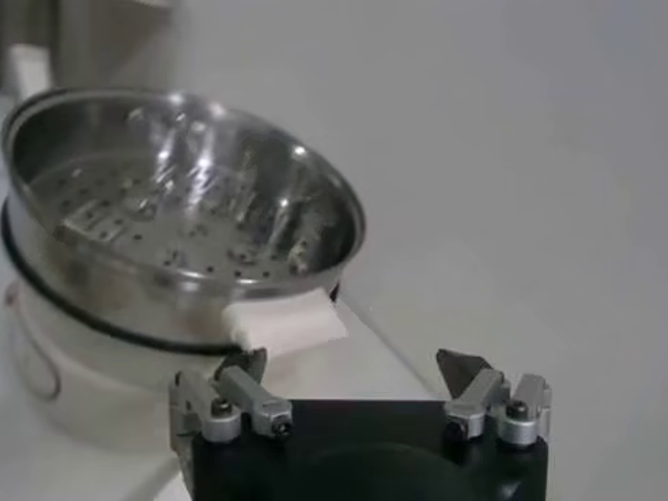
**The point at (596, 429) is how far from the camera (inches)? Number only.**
18.5

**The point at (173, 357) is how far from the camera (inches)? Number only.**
12.4

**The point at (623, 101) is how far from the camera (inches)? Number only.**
16.4

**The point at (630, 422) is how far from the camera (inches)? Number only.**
17.7

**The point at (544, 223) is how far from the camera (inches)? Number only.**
19.0

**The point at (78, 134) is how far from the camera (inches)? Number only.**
15.6

